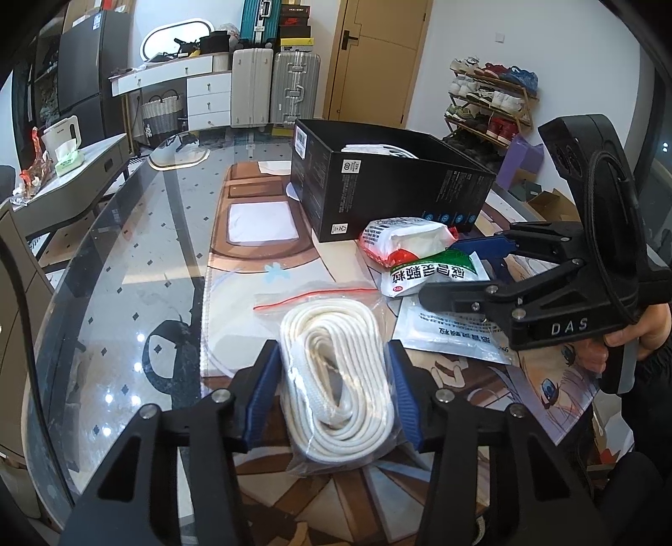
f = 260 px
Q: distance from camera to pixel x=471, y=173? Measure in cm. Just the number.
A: 19.6
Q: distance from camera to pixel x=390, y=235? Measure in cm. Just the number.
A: 16.3
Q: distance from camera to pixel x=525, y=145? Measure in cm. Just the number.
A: 103.1
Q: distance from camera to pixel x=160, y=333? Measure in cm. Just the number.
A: 12.8
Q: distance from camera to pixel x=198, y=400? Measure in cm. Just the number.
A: 10.4
